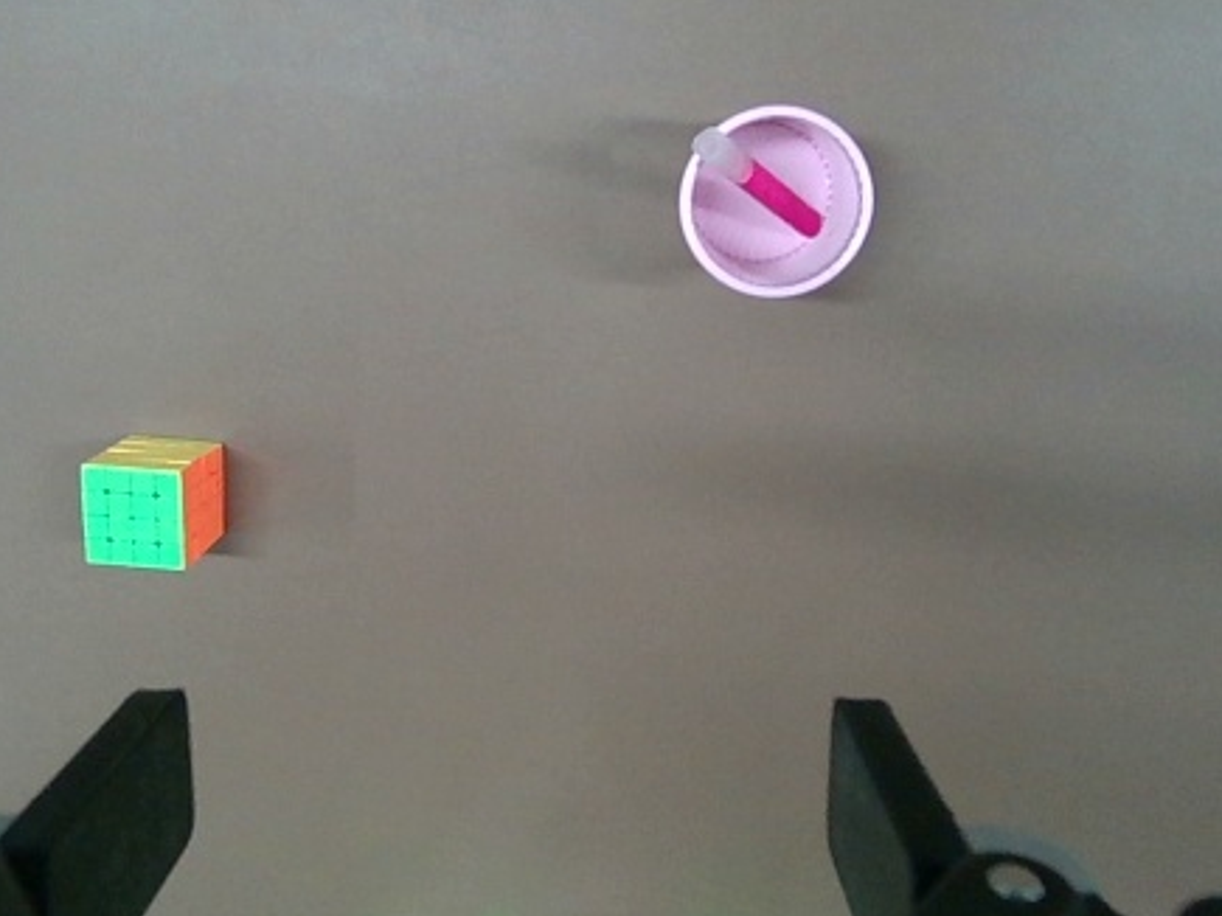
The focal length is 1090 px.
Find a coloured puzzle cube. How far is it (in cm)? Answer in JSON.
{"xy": [155, 493], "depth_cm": 60.6}
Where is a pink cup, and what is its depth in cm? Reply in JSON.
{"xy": [743, 243], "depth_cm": 60.8}
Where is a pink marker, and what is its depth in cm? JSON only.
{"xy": [717, 150], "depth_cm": 49.8}
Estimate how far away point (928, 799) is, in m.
0.12
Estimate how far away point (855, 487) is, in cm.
63.5
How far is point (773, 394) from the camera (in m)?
0.63
